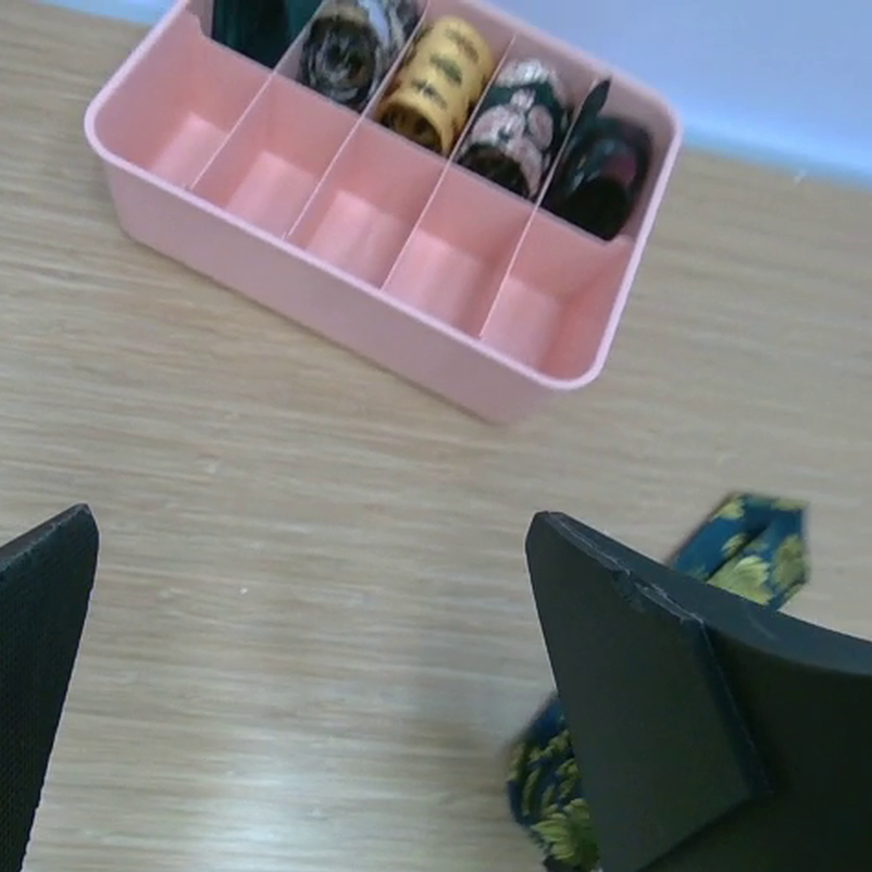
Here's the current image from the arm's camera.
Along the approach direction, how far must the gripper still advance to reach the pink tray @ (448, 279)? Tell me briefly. Looking down the gripper's axis, the fingertips are behind the pink tray @ (448, 279) by 308 millimetres.
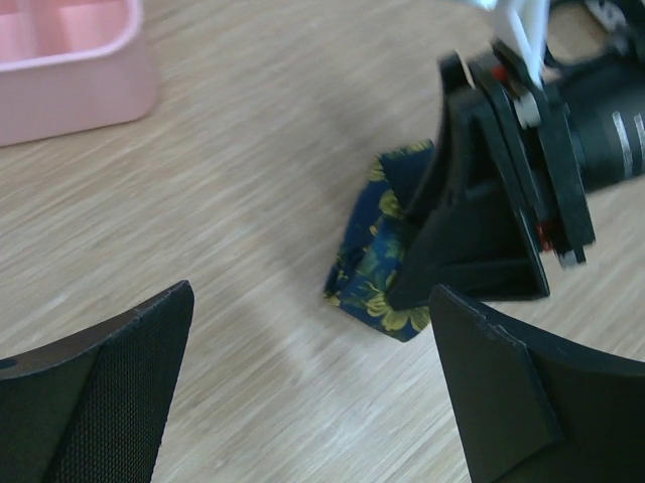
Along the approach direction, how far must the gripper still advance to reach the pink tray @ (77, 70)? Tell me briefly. Looking down the gripper's axis, the fingertips are behind the pink tray @ (77, 70) by 133 millimetres.
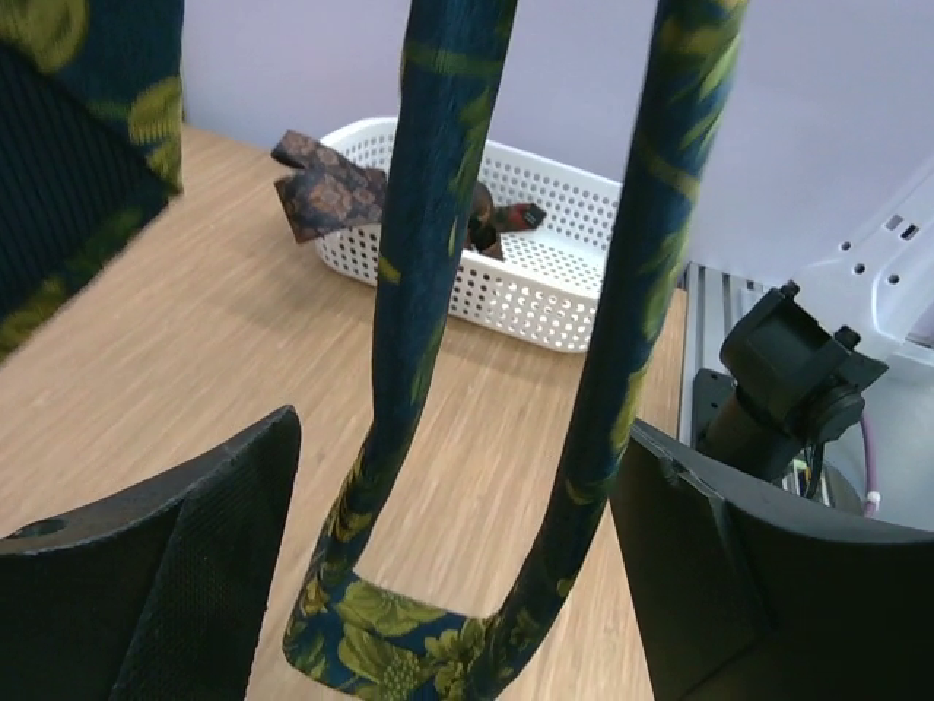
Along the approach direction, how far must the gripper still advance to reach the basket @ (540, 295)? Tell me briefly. Looking down the gripper's axis, the fingertips are behind the basket @ (540, 295) by 258 millimetres.
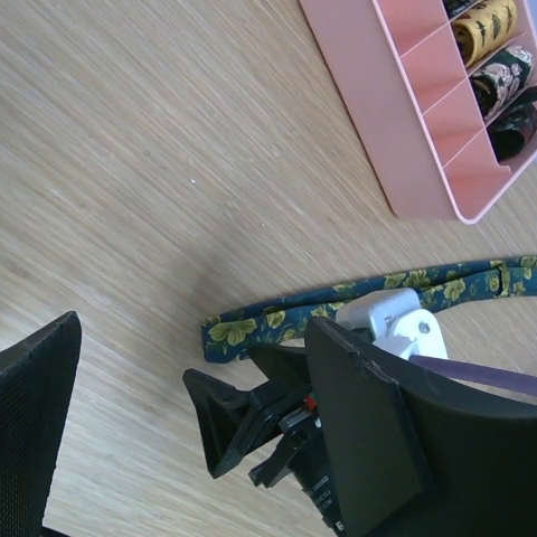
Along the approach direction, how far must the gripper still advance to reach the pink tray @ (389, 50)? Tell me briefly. Looking down the gripper's axis, the fingertips are behind the pink tray @ (389, 50) by 312 millimetres.
